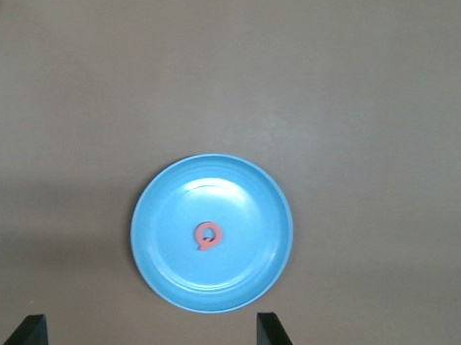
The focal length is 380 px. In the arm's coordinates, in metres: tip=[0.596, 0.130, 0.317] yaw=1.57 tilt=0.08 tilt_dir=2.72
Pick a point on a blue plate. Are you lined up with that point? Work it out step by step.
Blue plate: at (213, 224)
Where the gripper would land: (159, 219)
Offset right in the picture ≈ 0.068 m
Offset up in the picture ≈ -0.009 m
Picture right, in the arm's axes = (cos(yaw), sin(yaw)) = (cos(1.57), sin(1.57)) = (0.001, 1.000)
Picture up, in the arm's axes = (-sin(yaw), cos(yaw)) = (-1.000, 0.001)
Move = offset right × picture right + offset up × picture up = 0.068 × (0.001, 1.000) + (-0.009) × (-1.000, 0.001) = (0.009, 0.068) m
Target = tip + move = (0.596, 0.130) + (0.009, 0.068) = (0.605, 0.198) m
Distance to move = √(0.009² + 0.068²) = 0.069 m
Lined up (within 0.02 m)? 0.069 ≥ 0.02, so no
